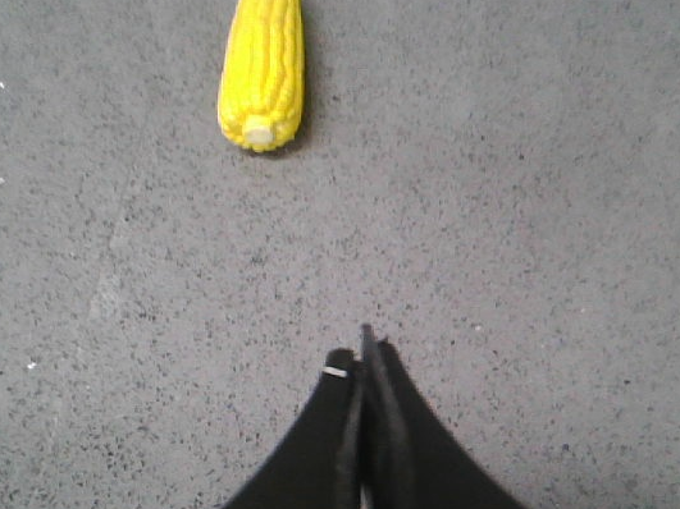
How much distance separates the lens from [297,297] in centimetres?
33.0

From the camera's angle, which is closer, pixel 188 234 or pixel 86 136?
pixel 188 234

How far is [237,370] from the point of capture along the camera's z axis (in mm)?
310

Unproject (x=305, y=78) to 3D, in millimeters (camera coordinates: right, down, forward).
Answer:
(-24, -120, 424)

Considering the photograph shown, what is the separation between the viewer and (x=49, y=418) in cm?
30.2

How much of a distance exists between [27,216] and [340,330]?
0.195 m

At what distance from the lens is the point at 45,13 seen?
1.574 ft

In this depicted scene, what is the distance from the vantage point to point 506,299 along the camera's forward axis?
322 millimetres

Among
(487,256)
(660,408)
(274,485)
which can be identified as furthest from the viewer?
(487,256)

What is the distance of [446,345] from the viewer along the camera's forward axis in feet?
1.017

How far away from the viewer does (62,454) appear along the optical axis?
0.293m

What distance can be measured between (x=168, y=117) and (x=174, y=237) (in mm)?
98

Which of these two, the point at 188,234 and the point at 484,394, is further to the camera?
the point at 188,234

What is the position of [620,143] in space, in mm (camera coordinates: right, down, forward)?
(169, -67, 376)

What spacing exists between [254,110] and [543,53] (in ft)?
0.685

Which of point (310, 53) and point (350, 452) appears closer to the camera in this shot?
point (350, 452)

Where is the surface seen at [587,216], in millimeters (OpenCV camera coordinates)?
(137, -21, 348)

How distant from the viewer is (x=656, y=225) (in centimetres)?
34.2

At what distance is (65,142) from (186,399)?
0.644 feet

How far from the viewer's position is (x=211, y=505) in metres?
0.277

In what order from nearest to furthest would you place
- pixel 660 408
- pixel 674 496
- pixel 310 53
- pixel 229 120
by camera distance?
1. pixel 674 496
2. pixel 660 408
3. pixel 229 120
4. pixel 310 53

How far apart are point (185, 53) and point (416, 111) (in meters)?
0.173

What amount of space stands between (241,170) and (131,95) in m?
0.106
